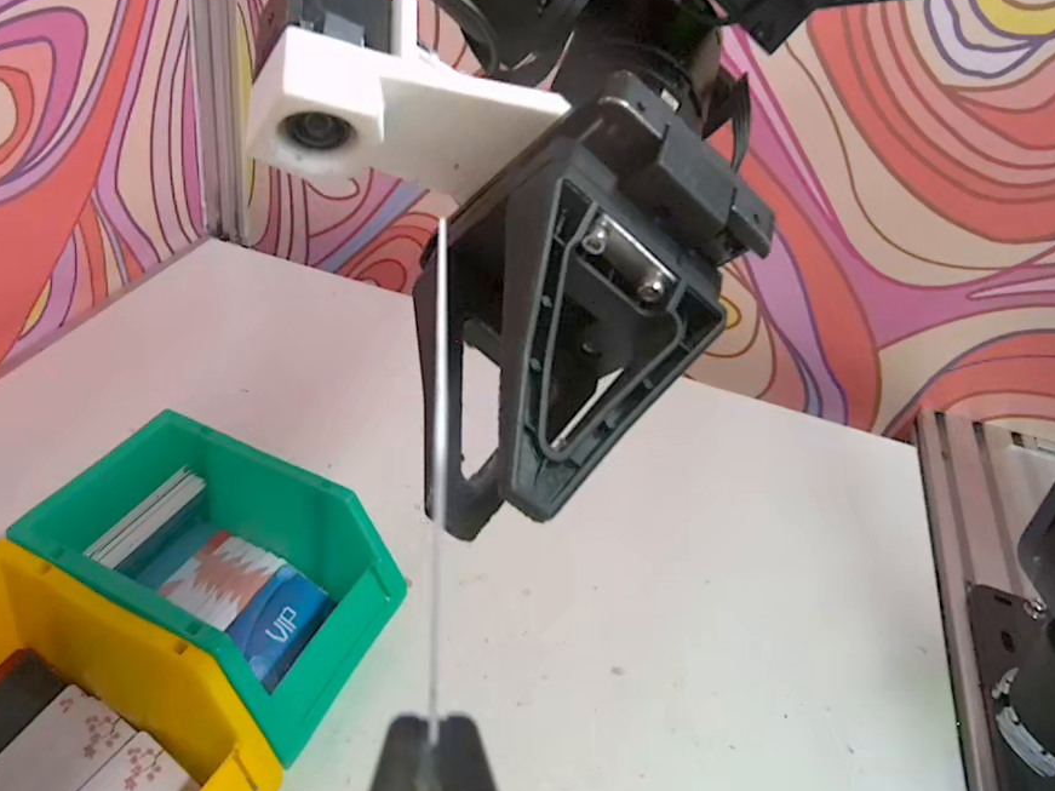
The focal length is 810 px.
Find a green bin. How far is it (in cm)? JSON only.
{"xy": [270, 499], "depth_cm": 49.6}
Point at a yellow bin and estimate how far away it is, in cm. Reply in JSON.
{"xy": [4, 606], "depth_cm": 42.9}
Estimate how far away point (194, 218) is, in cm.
92.2
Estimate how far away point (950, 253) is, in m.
0.651
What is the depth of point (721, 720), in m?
0.453
